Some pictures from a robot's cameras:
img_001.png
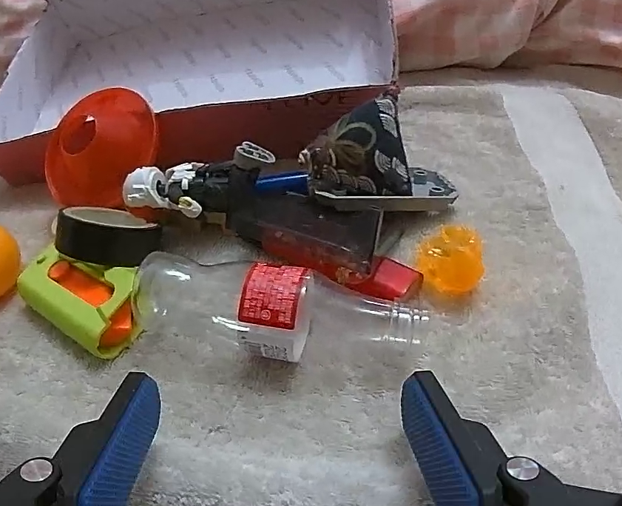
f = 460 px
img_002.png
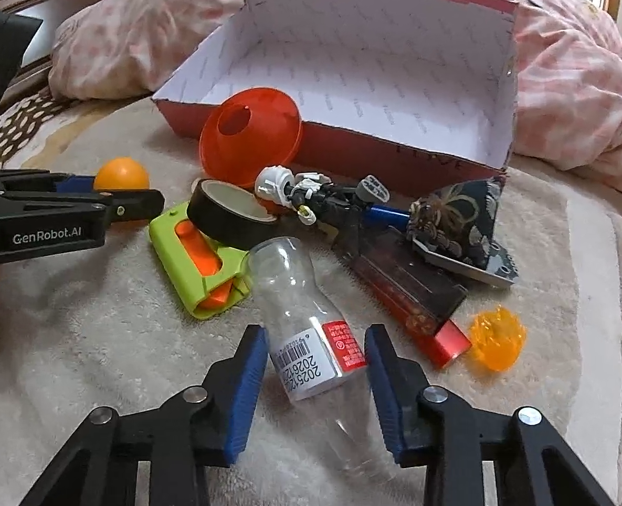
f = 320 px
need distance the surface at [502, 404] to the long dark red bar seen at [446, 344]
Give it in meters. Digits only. 0.040
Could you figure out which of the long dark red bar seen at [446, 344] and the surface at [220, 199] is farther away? surface at [220, 199]
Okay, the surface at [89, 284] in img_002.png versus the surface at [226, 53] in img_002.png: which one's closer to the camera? surface at [89, 284] in img_002.png
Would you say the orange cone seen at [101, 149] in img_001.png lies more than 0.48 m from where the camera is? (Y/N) N
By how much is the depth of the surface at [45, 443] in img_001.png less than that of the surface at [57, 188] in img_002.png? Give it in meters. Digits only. 0.028
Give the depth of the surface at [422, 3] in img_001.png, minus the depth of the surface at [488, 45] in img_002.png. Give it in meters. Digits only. 0.077
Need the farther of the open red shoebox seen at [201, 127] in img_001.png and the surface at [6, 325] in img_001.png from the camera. open red shoebox seen at [201, 127] in img_001.png
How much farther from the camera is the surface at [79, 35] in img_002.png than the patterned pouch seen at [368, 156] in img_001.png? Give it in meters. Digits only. 0.137
